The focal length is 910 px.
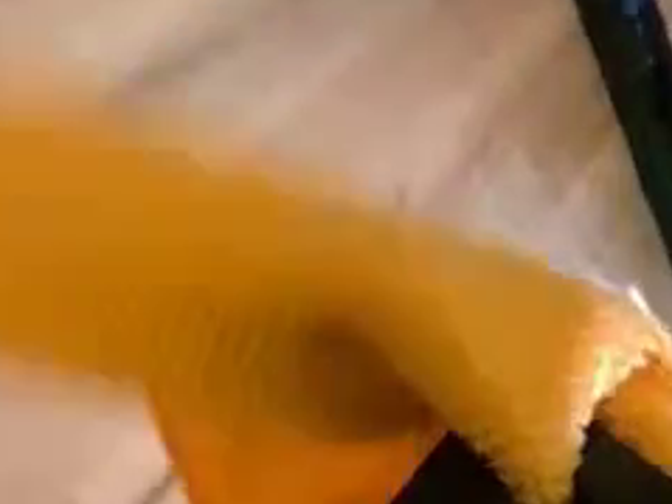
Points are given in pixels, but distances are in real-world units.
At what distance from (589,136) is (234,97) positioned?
26.3 cm

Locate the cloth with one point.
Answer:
(209, 311)

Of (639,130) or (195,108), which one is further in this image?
(639,130)

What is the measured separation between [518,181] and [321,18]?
5.68 inches

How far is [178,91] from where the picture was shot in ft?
0.972

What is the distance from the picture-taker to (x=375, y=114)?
0.366 meters

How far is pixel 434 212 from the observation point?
38.9cm

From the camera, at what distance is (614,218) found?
52.1cm

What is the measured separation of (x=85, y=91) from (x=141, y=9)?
0.036 m

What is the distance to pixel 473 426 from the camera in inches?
3.42

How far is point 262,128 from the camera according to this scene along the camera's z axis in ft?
1.051

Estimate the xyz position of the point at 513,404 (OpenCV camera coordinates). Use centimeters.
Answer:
(1.7, 1.5, 8.6)

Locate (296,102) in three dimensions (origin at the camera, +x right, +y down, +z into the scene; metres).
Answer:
(-0.013, -0.053, 0.335)

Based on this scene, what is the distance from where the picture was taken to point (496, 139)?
43.3 centimetres

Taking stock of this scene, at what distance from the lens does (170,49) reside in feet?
0.969

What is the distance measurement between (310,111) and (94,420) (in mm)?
139
